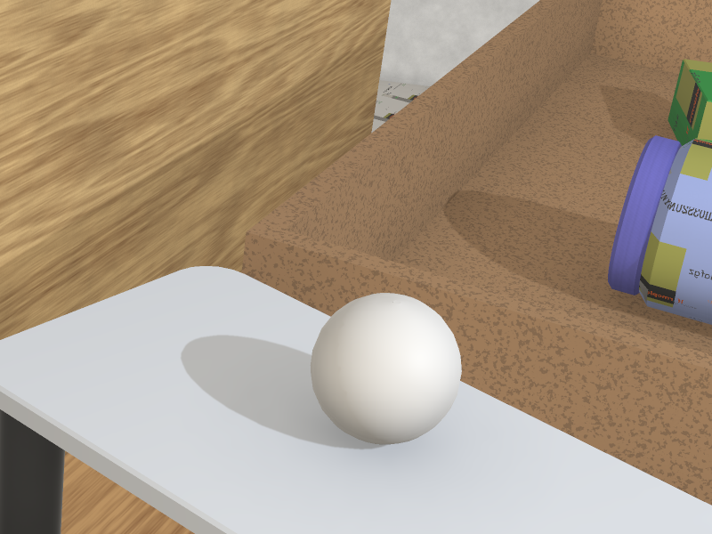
(1) Length of the straight line joining the jar located at [667, 230] and the ball located at [385, 368] in centimetres? Leave out the unit.
Solution: 27.4
(2) Length of the straight line joining the spot at pixel [329, 358] and the spot at pixel [248, 444] in centimetres? Leave out the unit.
Solution: 3.5
(3) Length of the straight line joining the spot at pixel [627, 183] and the spot at pixel [402, 172] in centimetres? Leave out the unit.
Solution: 21.3
(4) Length of the straight line joining the spot at pixel [416, 95] and the spot at pixel [293, 442] in centimetres? Leave out the unit.
Solution: 339.9
(5) Would the spot at pixel [402, 172] be farther from the viewpoint than the ball located at [385, 368]? (Y/N)
Solution: Y
